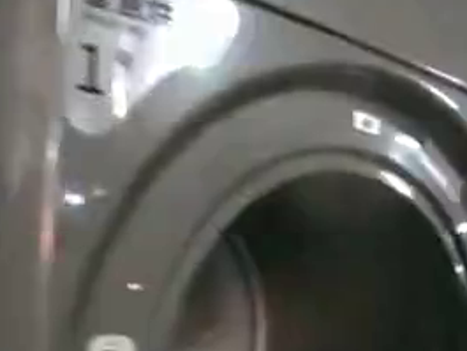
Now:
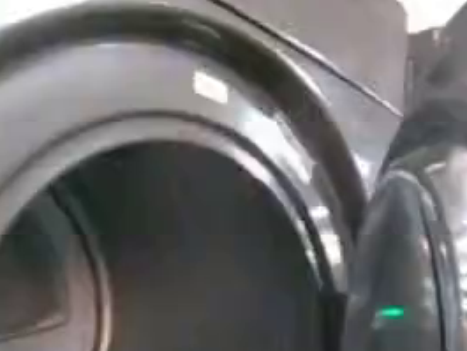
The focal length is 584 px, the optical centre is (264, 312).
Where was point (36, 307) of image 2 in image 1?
[201, 322]
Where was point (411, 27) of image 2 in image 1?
out of view
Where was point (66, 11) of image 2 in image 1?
[252, 77]
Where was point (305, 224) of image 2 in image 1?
[453, 238]
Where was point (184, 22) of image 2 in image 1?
[343, 71]
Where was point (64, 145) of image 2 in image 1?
[249, 183]
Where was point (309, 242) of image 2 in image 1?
[456, 254]
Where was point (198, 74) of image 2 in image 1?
[355, 114]
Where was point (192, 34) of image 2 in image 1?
[351, 80]
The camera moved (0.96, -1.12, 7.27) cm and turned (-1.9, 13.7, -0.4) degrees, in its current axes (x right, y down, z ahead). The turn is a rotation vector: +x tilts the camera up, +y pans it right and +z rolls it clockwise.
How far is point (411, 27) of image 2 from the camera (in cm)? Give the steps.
Match in image 1: out of view, so can't triangulate
Estimated depth ≈ 72.7 cm
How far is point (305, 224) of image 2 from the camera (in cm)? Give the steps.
Match in image 1: (453, 238)
Lens distortion: small
Without the rotation = (453, 238) rotated by (1.9, -13.7, 0.4) degrees = (308, 223)
Disparity in x = 308 - 305 = 3 px, too small to triangulate
Estimated depth ≈ 58.6 cm
